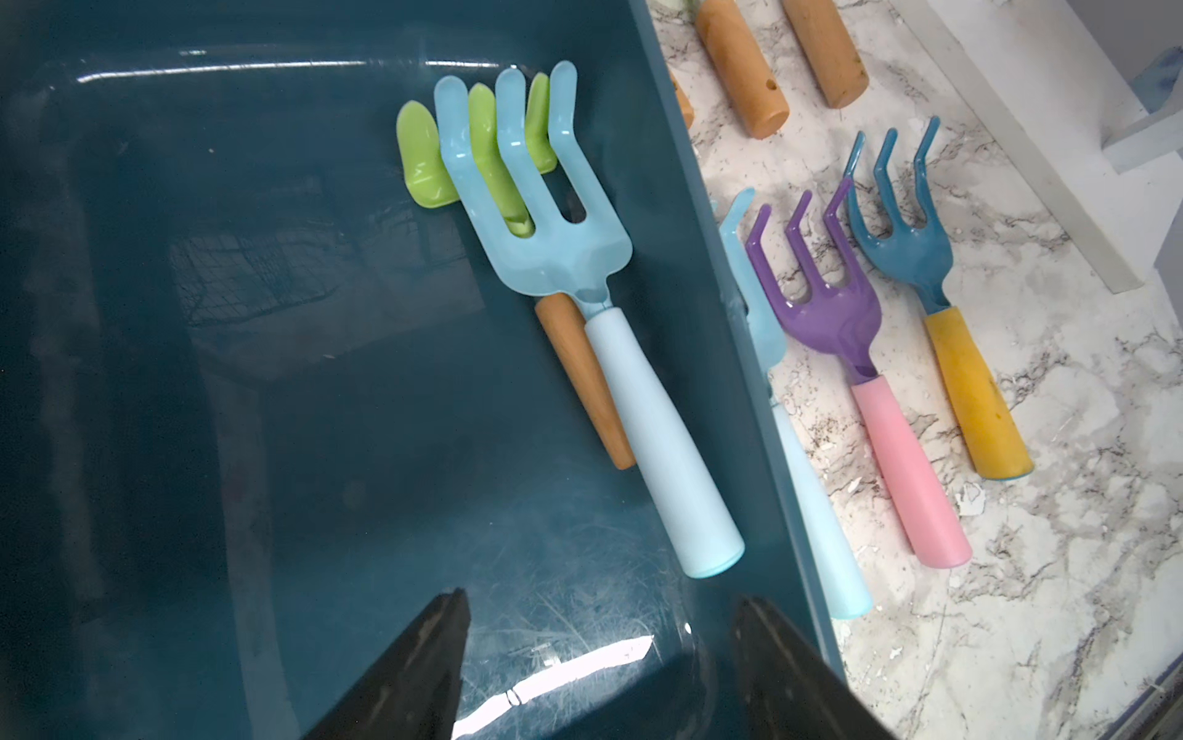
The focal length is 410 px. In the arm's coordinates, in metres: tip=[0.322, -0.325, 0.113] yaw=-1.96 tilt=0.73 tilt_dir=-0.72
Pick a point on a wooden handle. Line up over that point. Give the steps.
Wooden handle: at (561, 317)
Going straight down, the gripper lands at: (537, 544)
Offset right in the image ≈ 0.005 m
Offset up in the image ≈ 0.092 m
Image right, in the arm's axes = (cos(yaw), sin(yaw)) = (cos(-1.96), sin(-1.96)) = (-0.379, -0.925)
Image up, in the arm's axes = (-sin(yaw), cos(yaw)) = (0.925, -0.379)
Move = offset right × image right + offset up × image up = 0.005 × (-0.379, -0.925) + 0.092 × (0.925, -0.379) = (0.083, -0.039) m
Target = tip + move = (0.322, -0.325) + (0.083, -0.039) = (0.405, -0.364) m
Distance to move = √(0.083² + (-0.039)²) = 0.092 m
Already lined up (within 0.02 m)? 0.092 ≥ 0.02, so no
